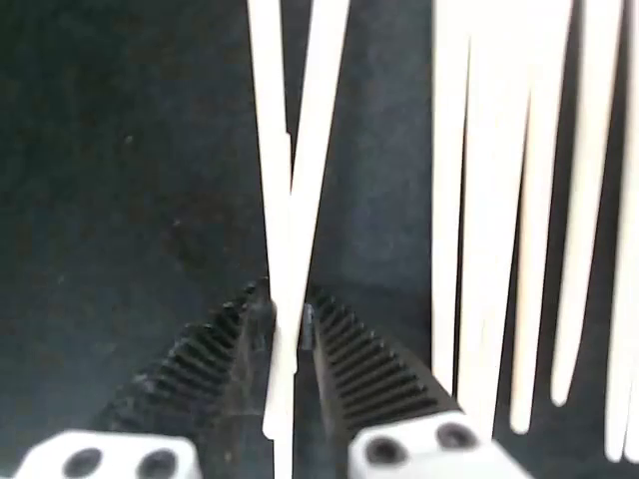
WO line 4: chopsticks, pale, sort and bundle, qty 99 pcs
**From the camera, how far is the loose chopsticks at 535,200? Roughly is fine. Answer in a sentence.**
The picture puts the loose chopsticks at 535,200 at a depth of 11 centimeters.

**From the loose chopsticks at 535,200, how far is pixel 269,151? Roughly is fine. Answer in a sentence.**
The Euclidean distance from the loose chopsticks at 535,200 to pixel 269,151 measures 7 centimeters.

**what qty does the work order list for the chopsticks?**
99 pcs

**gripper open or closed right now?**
It's nearly closed, with the fingers close together around the sticks.

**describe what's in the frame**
A gripper with ribbed dark fingers is over two crossed pale sticks on a dark surface, with a row of similar sticks to the right.

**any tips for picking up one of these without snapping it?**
grip gently near the middle

